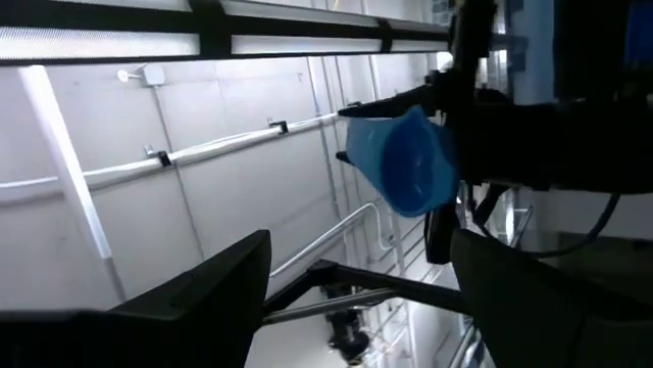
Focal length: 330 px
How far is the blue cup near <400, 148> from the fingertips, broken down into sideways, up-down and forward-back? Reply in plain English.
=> The move is 29 mm right, 12 mm up and 80 mm forward.
